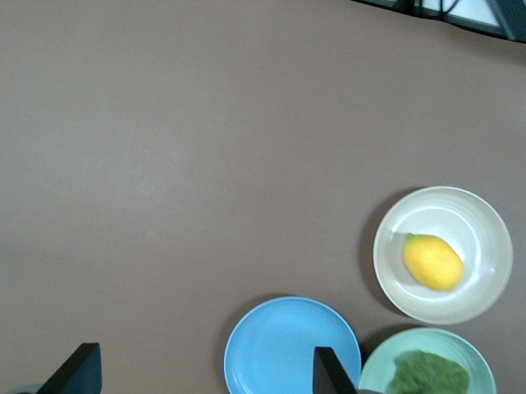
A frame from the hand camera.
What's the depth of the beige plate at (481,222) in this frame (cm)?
Approximately 52.5 centimetres.
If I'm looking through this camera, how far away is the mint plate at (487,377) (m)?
Approximately 0.521 metres.
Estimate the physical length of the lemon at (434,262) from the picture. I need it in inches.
Approximately 3.7 inches.
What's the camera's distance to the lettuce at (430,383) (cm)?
Approximately 52.8 centimetres.
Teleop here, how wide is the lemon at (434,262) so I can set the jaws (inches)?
Approximately 2.5 inches.
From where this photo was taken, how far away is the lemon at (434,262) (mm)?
Approximately 495 millimetres.
